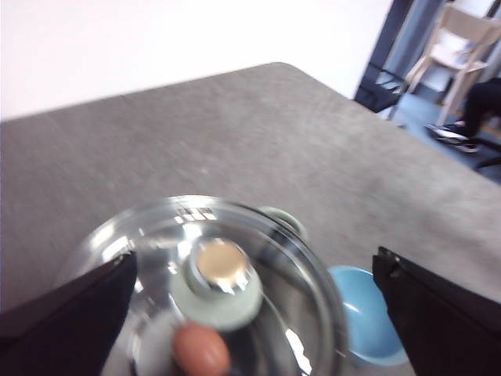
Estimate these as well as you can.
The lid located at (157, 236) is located 24.9 centimetres from the end effector's fingertips.
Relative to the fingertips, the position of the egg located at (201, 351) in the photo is lower.
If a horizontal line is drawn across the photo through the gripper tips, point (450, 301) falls below it.
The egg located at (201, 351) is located 22.8 centimetres from the end effector's fingertips.
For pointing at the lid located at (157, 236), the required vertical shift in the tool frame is down.
